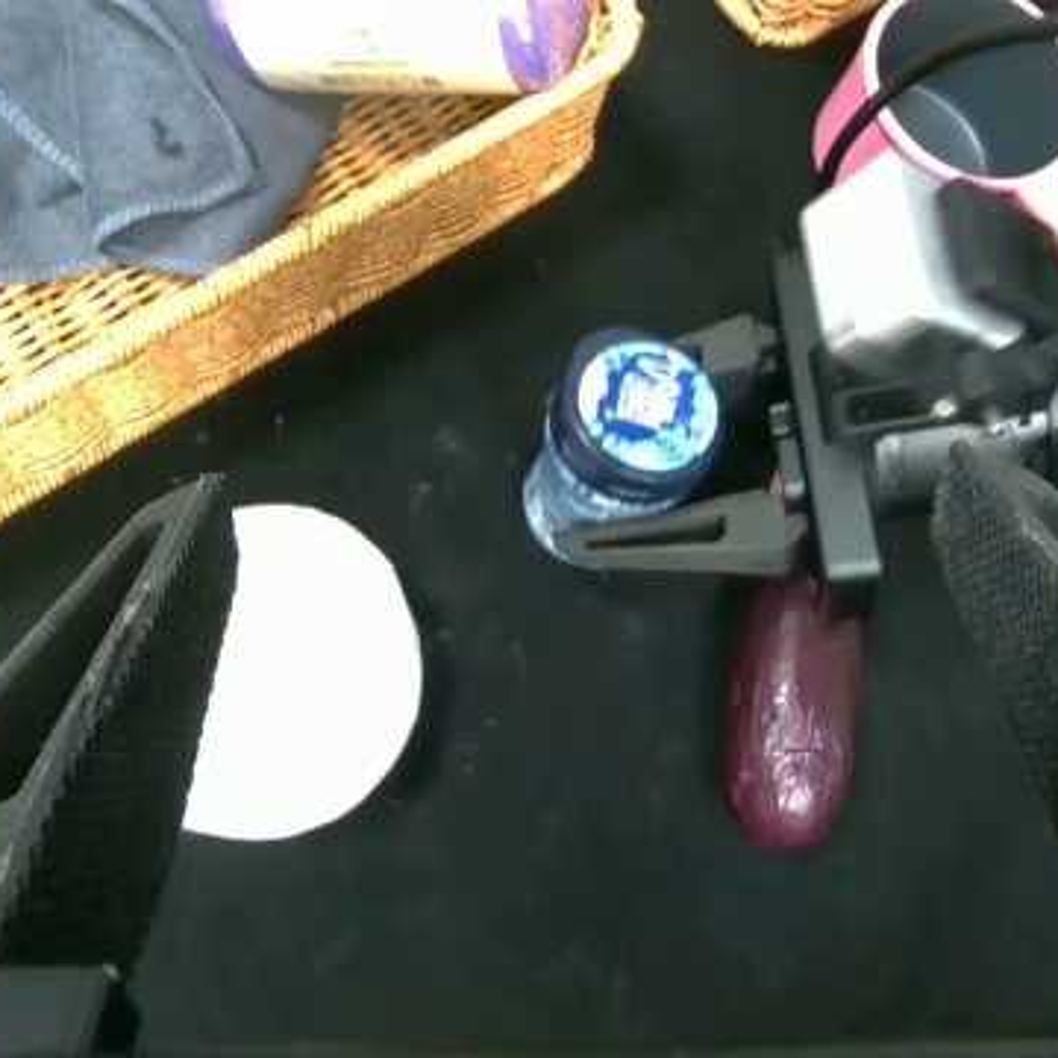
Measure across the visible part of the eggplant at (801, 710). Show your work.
Physical size: about 3.9 cm
Opposite edges: (730, 704), (856, 716)
Size in pixels = sqrt((856 - 730)^2 + (716 - 704)^2) = 127 px
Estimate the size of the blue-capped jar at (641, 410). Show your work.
Physical size: about 5.8 cm
Opposite edges: (589, 522), (672, 346)
Size in pixels = sqrt((672 - 589)^2 + (522 - 346)^2) = 195 px
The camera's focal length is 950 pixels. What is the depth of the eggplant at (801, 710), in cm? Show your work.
Depth = focal length * physical size / size in pixels = 950 * 3.9 / 127 = 29.2 cm
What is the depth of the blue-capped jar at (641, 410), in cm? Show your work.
Depth = focal length * physical size / size in pixels = 950 * 5.8 / 195 = 28.3 cm
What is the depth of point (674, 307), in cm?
36.1
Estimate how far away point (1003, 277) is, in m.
0.207
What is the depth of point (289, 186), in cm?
32.8
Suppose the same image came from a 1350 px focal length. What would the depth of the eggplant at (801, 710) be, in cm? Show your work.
Depth = focal length * physical size / size in pixels = 1350 * 3.9 / 127 = 41.5 cm
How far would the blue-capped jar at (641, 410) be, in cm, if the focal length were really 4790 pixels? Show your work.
Depth = focal length * physical size / size in pixels = 4790 * 5.8 / 195 = 142.5 cm
